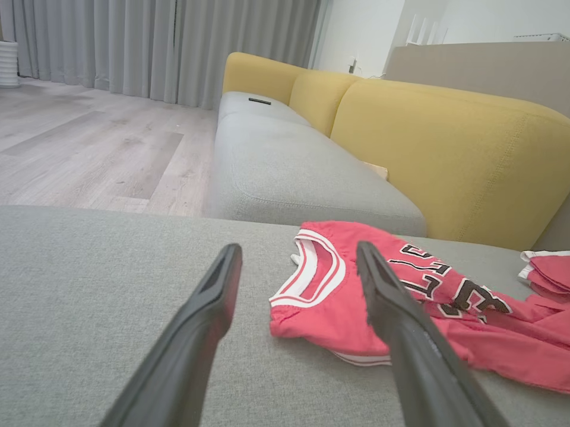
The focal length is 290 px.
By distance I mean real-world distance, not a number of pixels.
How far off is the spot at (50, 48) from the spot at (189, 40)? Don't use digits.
one hundred thirty-nine centimetres
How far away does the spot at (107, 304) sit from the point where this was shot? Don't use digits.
twenty-five centimetres
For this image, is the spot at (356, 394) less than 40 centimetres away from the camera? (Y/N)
Y
